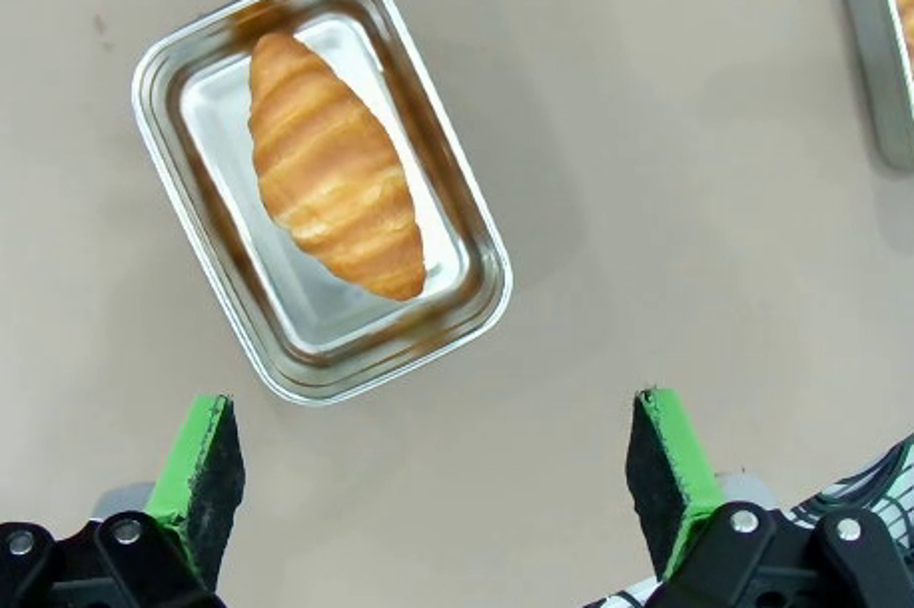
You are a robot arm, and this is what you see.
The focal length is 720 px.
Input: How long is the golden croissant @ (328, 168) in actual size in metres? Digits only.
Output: 0.12
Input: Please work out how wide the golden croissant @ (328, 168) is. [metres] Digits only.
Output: 0.07
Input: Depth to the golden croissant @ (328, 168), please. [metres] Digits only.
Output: 0.33
